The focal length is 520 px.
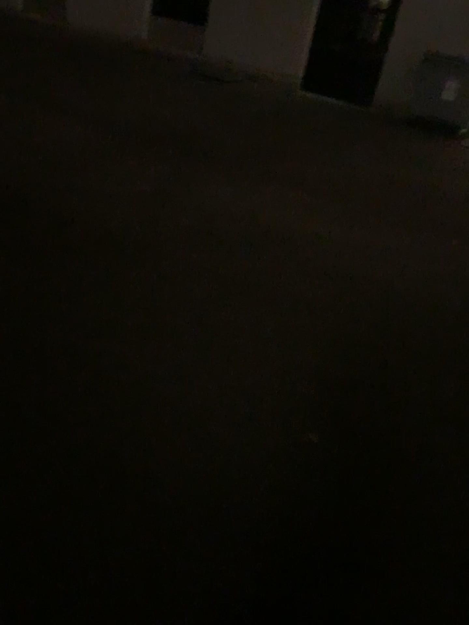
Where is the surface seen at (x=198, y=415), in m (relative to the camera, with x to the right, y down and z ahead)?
(-0.15, 0.45, 2.14)

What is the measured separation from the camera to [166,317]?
2.80 meters

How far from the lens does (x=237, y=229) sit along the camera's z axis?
409 centimetres

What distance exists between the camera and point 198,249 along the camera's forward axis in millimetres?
3660

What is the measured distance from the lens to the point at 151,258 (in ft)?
11.2

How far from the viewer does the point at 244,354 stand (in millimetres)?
2590

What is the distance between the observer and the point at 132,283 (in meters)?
3.08

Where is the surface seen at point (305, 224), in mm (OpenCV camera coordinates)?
(605, -685, 4410)

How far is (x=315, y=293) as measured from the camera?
10.9 feet

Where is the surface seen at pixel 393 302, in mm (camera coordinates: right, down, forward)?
(1021, -19, 3342)

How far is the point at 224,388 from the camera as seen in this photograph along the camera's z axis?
233 cm

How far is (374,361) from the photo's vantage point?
2697 mm

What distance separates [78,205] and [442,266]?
9.35ft

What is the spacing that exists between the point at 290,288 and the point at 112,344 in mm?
1281
